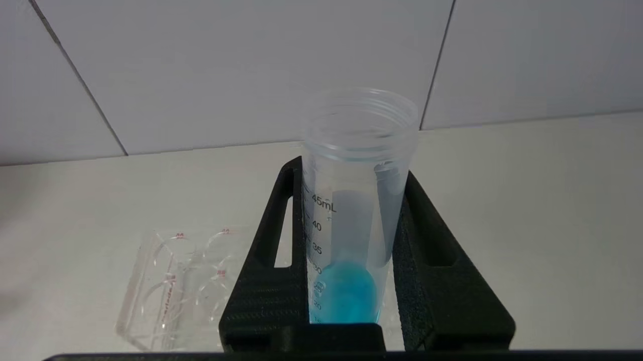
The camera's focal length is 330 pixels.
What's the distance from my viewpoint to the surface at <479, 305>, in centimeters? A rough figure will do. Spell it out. Seven centimetres
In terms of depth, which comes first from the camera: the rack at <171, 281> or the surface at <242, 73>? The rack at <171, 281>
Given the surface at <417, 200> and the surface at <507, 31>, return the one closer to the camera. The surface at <417, 200>
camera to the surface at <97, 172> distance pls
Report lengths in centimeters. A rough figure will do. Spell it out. Forty-one centimetres
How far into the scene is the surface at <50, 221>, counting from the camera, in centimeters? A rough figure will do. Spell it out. Thirty-six centimetres
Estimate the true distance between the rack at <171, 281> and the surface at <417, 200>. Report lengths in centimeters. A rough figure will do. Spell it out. Twenty-nine centimetres
